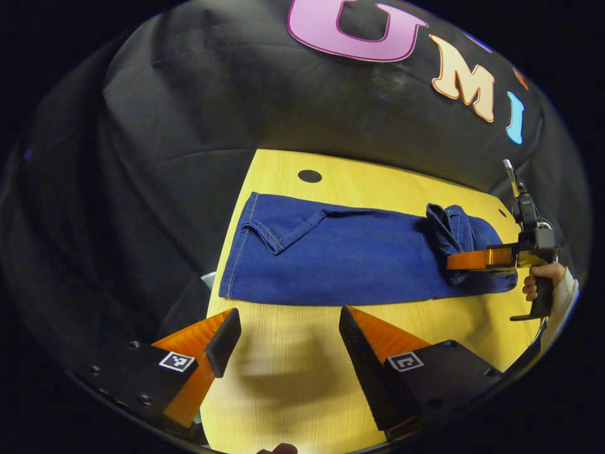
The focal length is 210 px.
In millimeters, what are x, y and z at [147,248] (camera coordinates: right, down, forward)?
(-503, 76, 511)

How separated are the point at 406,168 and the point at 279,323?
0.602 meters

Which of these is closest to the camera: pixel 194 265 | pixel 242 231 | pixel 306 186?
pixel 242 231

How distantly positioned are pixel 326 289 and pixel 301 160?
0.393 m

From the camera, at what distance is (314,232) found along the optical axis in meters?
0.332

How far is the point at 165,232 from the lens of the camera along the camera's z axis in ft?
1.933

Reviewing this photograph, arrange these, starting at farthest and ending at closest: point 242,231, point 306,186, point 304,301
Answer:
point 306,186, point 242,231, point 304,301

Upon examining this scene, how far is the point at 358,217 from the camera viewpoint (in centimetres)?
37.5

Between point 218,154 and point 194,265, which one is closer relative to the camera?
point 218,154

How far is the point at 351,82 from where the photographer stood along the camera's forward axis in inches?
13.49

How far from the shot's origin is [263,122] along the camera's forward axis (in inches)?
17.39

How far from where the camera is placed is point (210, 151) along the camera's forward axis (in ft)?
1.594

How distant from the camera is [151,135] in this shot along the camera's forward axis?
363mm

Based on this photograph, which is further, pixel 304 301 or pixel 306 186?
pixel 306 186

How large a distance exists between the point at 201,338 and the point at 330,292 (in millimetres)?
194

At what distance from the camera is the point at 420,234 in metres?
0.362

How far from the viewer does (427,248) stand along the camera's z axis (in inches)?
13.27

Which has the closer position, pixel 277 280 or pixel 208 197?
pixel 277 280

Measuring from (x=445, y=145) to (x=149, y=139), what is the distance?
2.755ft

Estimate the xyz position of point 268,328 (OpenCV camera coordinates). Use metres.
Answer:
(-0.039, 0.138, 0.209)

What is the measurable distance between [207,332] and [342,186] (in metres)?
0.421

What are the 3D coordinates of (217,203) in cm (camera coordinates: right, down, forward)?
(-28.5, -8.9, 63.3)

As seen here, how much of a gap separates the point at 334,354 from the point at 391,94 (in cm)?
59.0
